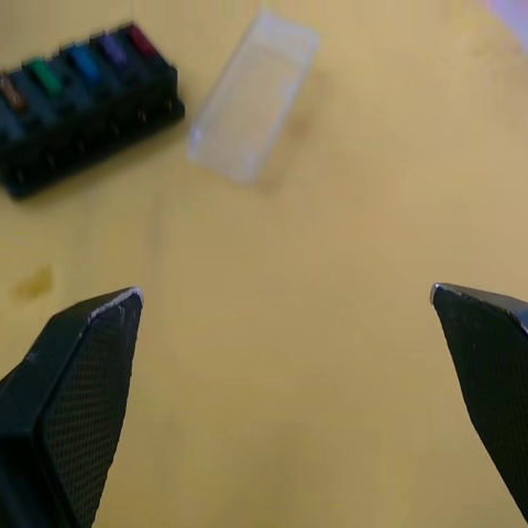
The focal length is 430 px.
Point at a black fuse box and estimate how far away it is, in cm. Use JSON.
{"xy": [43, 120], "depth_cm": 18.0}
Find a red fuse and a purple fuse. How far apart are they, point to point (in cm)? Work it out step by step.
Red fuse: at (141, 41), depth ~ 19.8 cm
Purple fuse: at (111, 48), depth ~ 19.2 cm
Difference across the image ~ 1.4 cm
Depth difference = 19.8 - 19.2 = 0.6 cm
Distance = sqrt(difference across the image**2 + depth difference**2) = sqrt(1.4**2 + 0.6**2) = 1.5 cm
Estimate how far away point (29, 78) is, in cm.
18.3
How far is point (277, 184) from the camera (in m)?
0.211
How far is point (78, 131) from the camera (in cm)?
19.0
